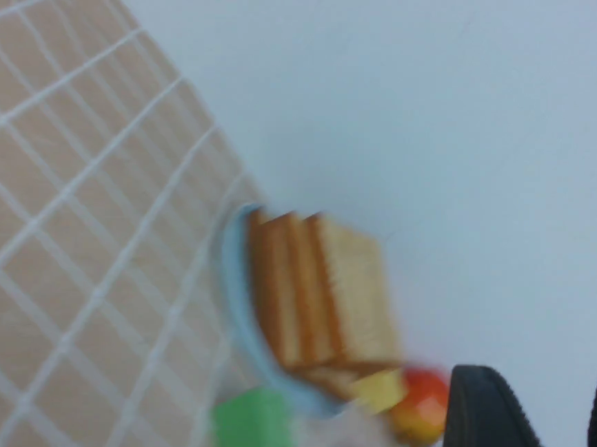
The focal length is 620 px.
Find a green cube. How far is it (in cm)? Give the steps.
Pixel: (252, 417)
Opposite edges: (214, 433), (290, 423)
Apparent size = √((290 - 214)² + (433 - 423)²) = 77 px
Real size ≈ 4.4 cm
Distance from the camera = focal length · real size / apparent size = 620 · 4.4 / 77 = 35.4 cm
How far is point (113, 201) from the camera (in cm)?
36.4
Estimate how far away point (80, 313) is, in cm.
29.8
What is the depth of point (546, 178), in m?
0.57
